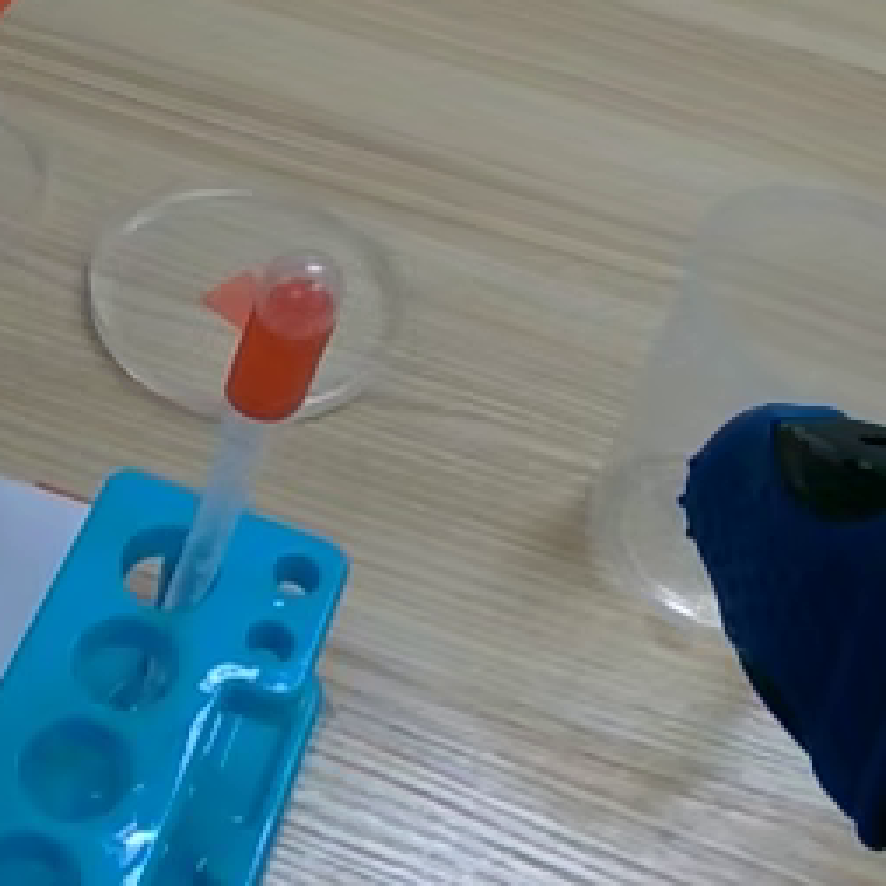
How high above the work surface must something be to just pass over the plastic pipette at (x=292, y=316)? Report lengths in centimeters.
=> roughly 15.4cm
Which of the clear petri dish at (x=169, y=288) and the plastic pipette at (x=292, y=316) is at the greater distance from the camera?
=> the clear petri dish
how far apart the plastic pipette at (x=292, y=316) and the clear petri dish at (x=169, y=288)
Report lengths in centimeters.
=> roughly 21.7cm
